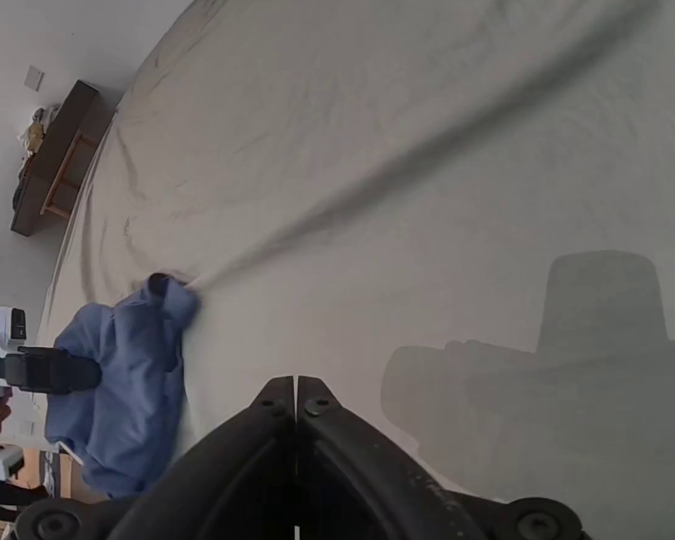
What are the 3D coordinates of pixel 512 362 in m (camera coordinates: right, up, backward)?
(0.075, -0.041, -0.136)

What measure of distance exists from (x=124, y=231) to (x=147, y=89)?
2.109ft

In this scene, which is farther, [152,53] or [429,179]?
[152,53]

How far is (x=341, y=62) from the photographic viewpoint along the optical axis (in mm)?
270

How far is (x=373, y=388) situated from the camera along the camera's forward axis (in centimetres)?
17.2

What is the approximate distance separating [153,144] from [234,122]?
0.980ft

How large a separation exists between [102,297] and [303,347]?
1.423 ft

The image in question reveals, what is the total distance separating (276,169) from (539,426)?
0.253m

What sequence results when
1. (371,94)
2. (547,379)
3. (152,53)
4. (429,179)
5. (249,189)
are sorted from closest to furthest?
(547,379) < (429,179) < (371,94) < (249,189) < (152,53)

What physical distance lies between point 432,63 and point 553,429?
8.80 inches

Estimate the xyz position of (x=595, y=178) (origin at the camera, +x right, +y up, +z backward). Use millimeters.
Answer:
(120, 37, -129)

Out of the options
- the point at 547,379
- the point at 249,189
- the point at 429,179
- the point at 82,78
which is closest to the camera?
the point at 547,379

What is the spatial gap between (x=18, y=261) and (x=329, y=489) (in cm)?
250.1

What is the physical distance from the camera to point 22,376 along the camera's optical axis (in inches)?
10.18

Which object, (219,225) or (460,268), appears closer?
(460,268)

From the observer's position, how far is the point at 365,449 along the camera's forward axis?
7.2 centimetres

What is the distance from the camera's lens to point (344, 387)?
0.597ft

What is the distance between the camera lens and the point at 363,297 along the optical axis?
0.628 feet

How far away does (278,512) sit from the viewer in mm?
79

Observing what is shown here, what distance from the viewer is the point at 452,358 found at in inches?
6.01

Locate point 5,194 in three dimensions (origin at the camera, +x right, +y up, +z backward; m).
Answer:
(-2.132, 0.422, -1.517)

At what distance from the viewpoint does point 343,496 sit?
69 millimetres

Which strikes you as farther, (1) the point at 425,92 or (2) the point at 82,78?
(2) the point at 82,78
